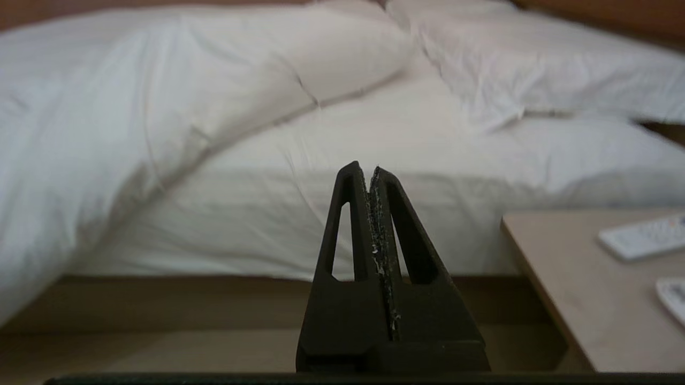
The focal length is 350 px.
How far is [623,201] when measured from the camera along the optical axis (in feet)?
1.996

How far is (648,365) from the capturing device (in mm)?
377

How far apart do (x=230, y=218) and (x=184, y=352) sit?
490mm

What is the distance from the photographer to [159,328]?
2.989 ft

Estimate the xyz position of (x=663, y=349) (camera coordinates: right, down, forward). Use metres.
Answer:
(0.369, 0.181, 0.391)

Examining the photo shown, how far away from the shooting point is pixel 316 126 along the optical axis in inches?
26.21

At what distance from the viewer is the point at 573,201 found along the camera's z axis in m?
0.590

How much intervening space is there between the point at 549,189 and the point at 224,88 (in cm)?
57.7

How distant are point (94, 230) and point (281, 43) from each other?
1.494 ft

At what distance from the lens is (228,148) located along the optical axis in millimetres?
599

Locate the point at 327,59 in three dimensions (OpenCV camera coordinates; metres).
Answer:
(-0.032, -0.266, 0.686)

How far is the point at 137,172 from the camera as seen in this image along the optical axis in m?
0.528

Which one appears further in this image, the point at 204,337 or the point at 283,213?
the point at 204,337

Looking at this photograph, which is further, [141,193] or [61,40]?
[61,40]

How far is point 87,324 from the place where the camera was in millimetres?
888

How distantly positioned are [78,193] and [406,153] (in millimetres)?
519
